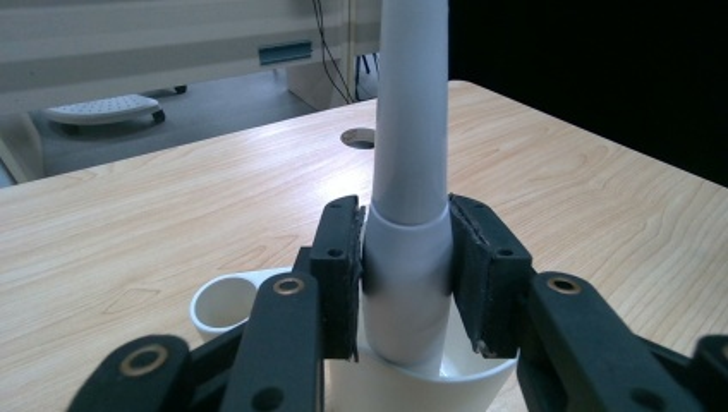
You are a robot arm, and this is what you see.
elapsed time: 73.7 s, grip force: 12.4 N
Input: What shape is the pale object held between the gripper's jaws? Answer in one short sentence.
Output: It is a long cylinder that is thicker near the bottom.
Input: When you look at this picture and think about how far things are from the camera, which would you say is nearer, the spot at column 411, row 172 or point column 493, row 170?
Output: spot at column 411, row 172
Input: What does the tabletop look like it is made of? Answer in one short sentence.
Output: It looks like light wood or a wood-effect laminate.
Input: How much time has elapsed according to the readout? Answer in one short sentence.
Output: The elapsed time is 73.7 s.
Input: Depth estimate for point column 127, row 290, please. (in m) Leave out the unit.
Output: 0.238
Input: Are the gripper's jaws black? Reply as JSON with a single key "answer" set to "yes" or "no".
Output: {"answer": "yes"}
